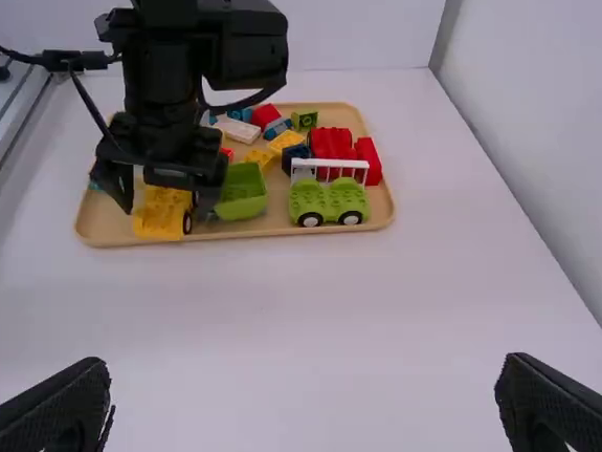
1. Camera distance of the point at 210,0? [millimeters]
310 mm
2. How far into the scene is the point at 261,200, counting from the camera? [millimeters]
468 mm
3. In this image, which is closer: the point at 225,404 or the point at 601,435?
The point at 601,435
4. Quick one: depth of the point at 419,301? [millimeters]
433 mm
